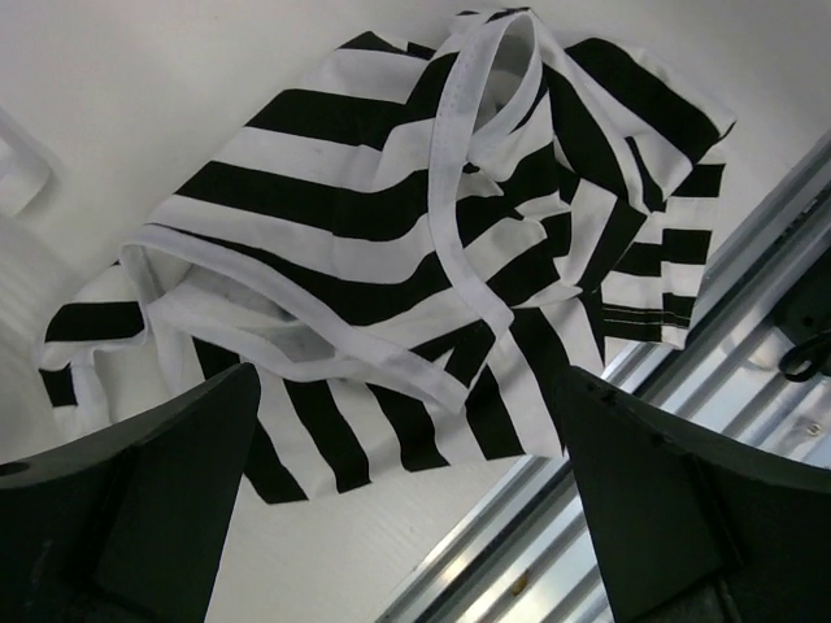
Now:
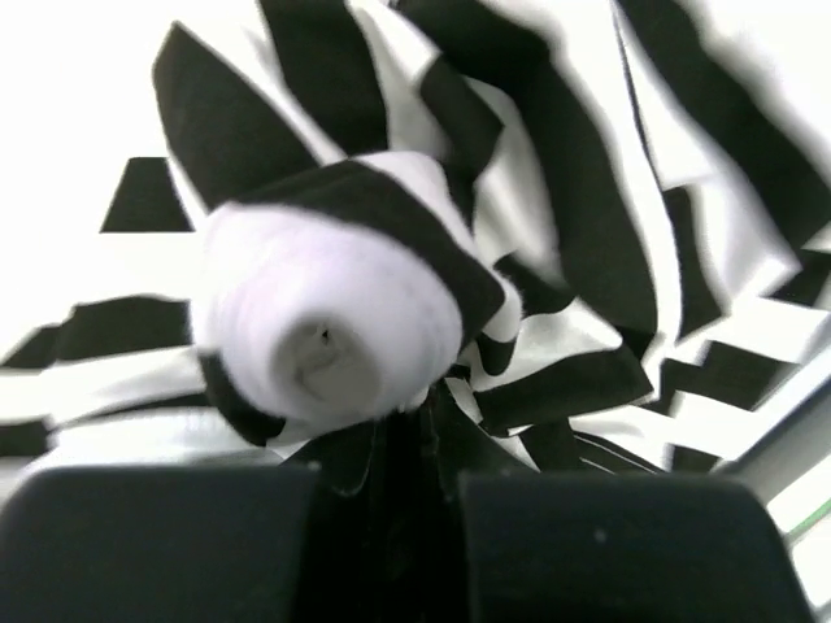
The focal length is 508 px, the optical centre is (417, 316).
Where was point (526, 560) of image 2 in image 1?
on the gripper
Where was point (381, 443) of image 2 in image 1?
on the gripper
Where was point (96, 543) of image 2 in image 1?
on the gripper
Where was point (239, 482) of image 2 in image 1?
on the gripper
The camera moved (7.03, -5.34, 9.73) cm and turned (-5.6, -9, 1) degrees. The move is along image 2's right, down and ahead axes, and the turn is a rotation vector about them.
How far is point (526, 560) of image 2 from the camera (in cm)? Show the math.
Same point in image 1: it moves with the camera, so can't triangulate
Depth: about 3.6 cm
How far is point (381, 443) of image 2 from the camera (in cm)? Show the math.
Same point in image 1: it moves with the camera, so can't triangulate
Depth: about 9.7 cm
